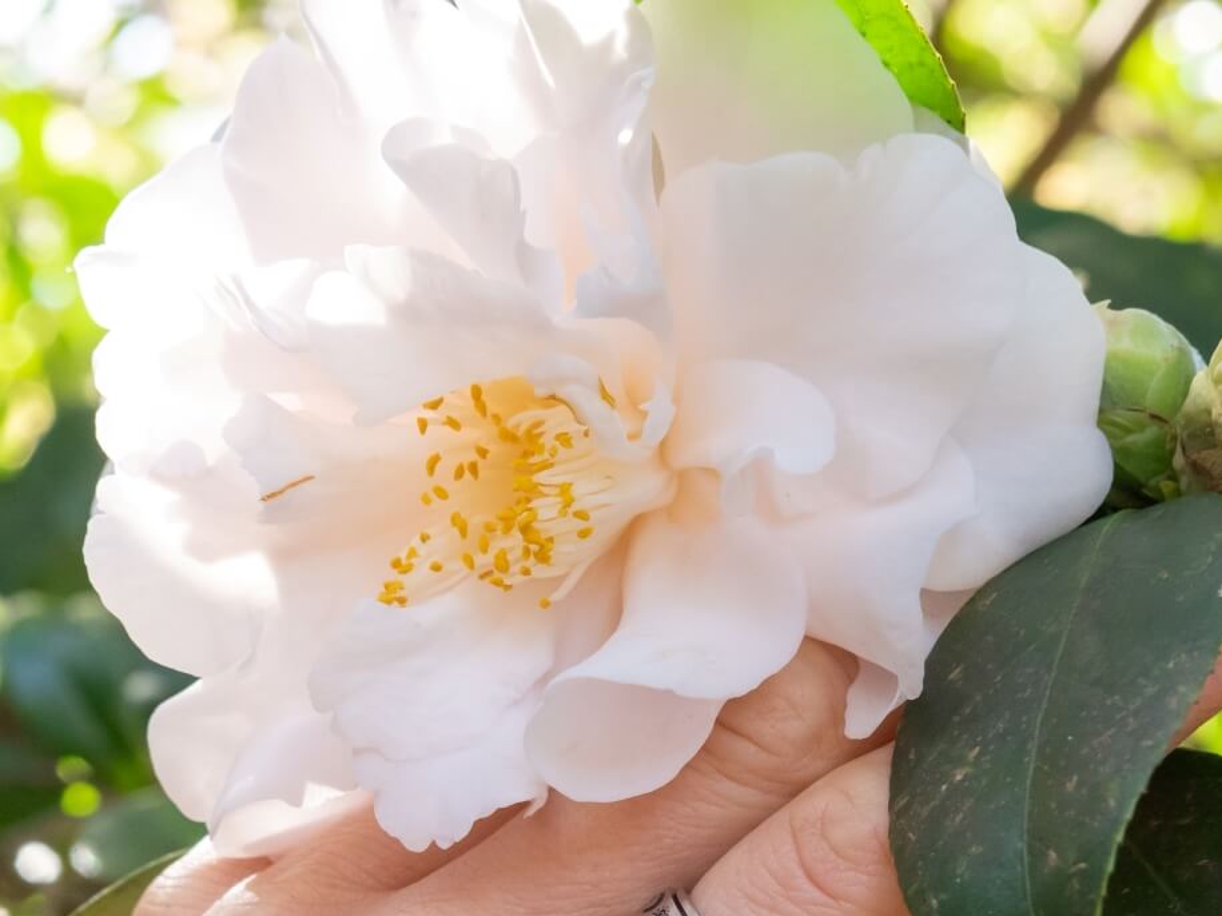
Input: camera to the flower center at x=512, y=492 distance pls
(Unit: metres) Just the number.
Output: 0.241
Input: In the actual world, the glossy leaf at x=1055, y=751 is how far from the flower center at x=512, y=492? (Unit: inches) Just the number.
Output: 2.4
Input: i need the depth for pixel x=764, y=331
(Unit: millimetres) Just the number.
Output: 225
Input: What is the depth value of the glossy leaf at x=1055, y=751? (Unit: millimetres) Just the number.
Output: 208
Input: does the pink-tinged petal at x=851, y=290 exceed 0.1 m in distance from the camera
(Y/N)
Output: Y
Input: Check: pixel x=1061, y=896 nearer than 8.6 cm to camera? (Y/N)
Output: N
